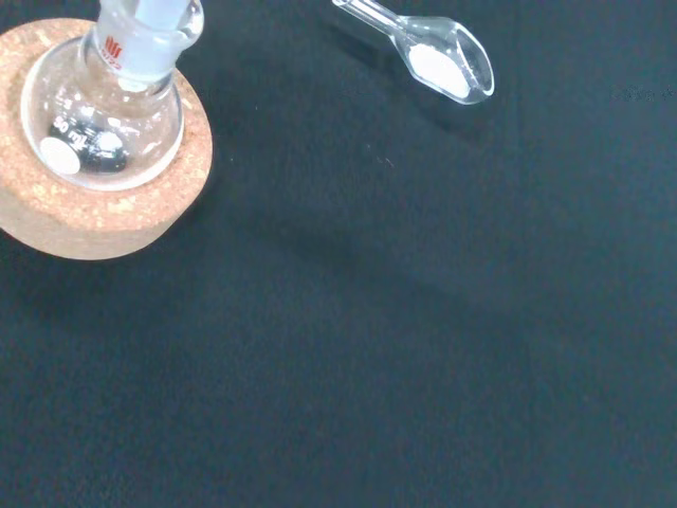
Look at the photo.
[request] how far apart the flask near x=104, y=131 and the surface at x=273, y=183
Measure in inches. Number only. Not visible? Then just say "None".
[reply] 4
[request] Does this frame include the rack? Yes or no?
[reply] No.
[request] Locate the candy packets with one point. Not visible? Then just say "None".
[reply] None
